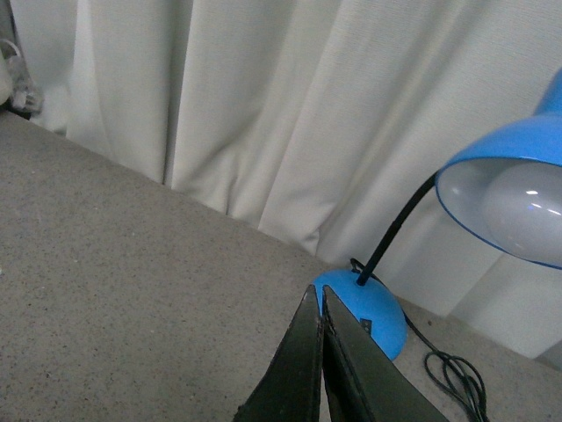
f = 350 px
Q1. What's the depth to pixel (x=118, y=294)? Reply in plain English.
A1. The depth is 40.5 cm.

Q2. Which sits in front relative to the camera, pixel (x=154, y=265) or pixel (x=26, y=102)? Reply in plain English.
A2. Pixel (x=154, y=265) is the nearer one.

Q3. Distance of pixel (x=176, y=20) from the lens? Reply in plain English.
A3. Pixel (x=176, y=20) sits about 42.2 cm away.

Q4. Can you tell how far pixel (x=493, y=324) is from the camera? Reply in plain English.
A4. I'd estimate 48.2 cm.

